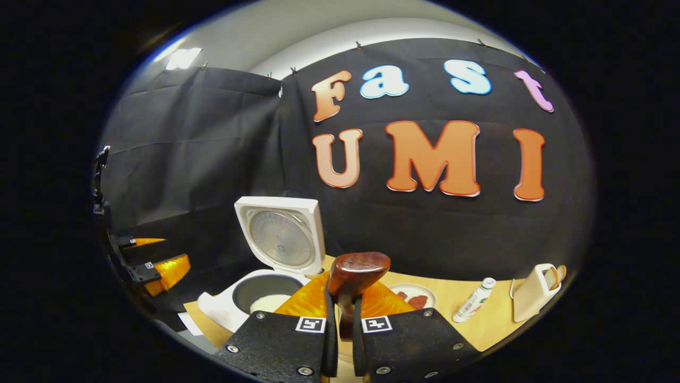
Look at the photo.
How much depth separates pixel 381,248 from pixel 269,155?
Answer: approximately 23.8 cm
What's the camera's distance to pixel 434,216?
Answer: approximately 59.2 cm
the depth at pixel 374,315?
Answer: approximately 7.2 cm
